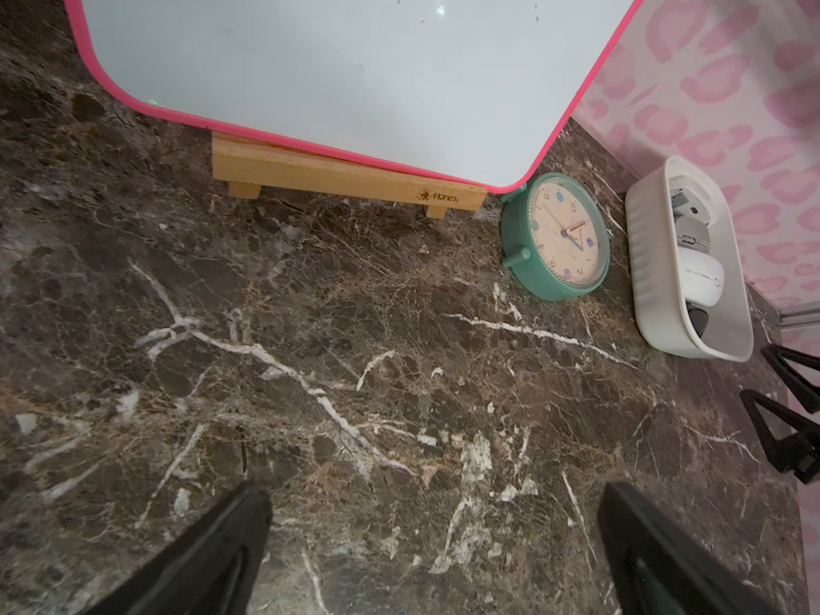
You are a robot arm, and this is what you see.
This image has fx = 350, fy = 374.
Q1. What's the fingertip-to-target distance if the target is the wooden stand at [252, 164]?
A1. roughly 19.4 cm

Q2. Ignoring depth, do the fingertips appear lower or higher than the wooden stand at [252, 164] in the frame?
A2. lower

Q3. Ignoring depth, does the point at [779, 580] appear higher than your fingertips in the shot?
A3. no

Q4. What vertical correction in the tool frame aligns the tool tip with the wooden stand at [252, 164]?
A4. up by 6.2 cm

